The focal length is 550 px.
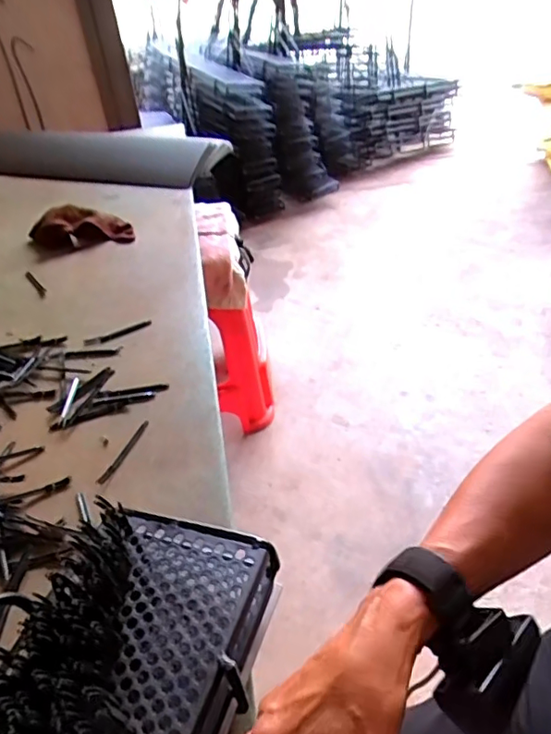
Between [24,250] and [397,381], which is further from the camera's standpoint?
[397,381]

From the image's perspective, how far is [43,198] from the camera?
1.07 metres

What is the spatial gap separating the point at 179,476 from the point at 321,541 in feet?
2.11

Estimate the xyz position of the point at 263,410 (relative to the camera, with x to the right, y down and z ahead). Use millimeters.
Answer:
(-31, 109, 1364)

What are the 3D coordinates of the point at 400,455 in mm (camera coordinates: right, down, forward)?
(294, 207, 1294)

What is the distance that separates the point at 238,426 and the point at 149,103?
5.395ft

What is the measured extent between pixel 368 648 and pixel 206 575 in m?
0.16

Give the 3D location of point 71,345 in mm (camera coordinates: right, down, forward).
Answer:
(-278, -30, 751)

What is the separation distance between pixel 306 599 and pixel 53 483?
2.063 feet

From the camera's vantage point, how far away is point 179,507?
21.62 inches

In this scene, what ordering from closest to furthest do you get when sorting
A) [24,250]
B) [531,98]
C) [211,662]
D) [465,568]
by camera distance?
[465,568] < [211,662] < [24,250] < [531,98]

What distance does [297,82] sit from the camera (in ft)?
5.84

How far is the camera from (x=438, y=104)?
2.17 m

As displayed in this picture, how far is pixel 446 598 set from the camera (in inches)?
11.85

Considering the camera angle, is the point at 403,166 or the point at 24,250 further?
the point at 403,166

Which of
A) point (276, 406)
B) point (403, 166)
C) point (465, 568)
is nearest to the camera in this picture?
point (465, 568)

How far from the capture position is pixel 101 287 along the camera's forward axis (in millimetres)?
861

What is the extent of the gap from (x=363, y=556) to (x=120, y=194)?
0.86 m

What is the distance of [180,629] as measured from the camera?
1.233 feet

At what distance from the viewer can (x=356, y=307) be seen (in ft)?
5.51

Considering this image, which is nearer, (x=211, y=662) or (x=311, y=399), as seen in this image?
(x=211, y=662)

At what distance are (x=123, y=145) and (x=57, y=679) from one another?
44.88 inches

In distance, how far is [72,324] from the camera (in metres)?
0.79
